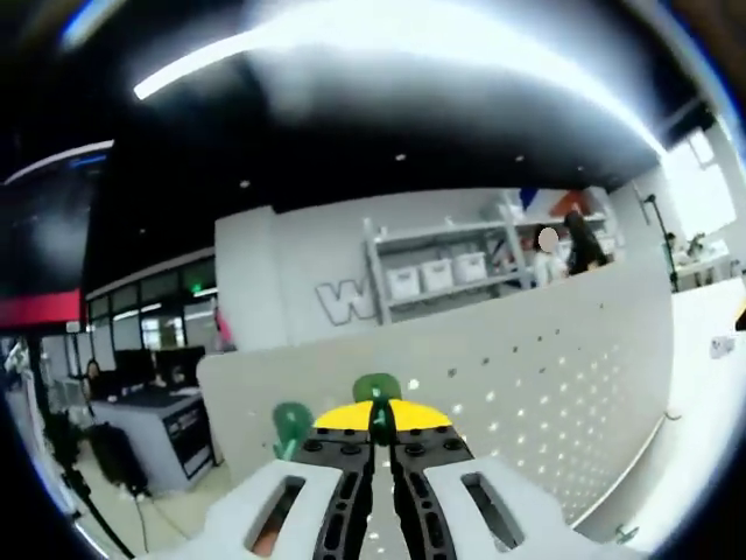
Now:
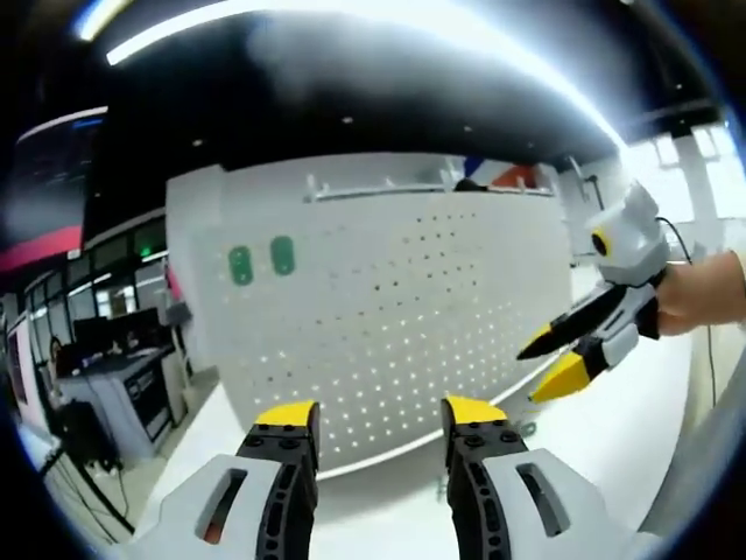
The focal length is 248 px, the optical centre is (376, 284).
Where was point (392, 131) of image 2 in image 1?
[445, 166]
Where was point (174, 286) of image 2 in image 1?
[223, 328]
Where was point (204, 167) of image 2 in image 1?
[254, 208]
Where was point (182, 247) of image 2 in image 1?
[232, 289]
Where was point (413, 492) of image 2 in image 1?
out of view
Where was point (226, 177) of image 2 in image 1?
[277, 219]
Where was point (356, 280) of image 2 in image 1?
[495, 437]
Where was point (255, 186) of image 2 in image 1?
[309, 228]
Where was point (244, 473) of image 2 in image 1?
on the gripper
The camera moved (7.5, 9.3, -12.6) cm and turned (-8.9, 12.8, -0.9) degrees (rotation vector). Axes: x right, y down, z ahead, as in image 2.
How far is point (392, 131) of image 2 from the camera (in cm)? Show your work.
Match in image 1: (445, 166)
Lens distortion: too large to triangulate
Estimated depth: about 251.5 cm
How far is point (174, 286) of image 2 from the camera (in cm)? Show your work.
Match in image 1: (223, 328)
Lens distortion: too large to triangulate
Estimated depth: about 189.4 cm
